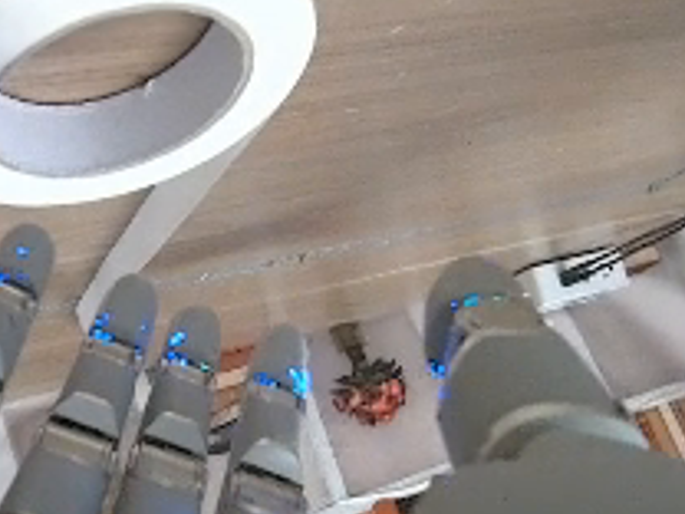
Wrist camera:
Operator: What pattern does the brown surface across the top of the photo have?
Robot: Wood grain
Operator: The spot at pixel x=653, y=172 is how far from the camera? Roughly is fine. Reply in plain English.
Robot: The spot at pixel x=653, y=172 has a depth from the camera of 0.69 meters.
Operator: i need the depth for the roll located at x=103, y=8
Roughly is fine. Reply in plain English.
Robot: Looking through the camera, the roll located at x=103, y=8 is about 0.17 meters away.
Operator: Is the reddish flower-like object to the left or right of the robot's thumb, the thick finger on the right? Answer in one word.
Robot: Left
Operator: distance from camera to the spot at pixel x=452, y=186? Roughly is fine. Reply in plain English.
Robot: Seen from the camera, the spot at pixel x=452, y=186 lies at a depth of 0.51 meters.
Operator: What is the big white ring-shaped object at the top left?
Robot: It looks like a roll of white tape with a strip hanging loose.
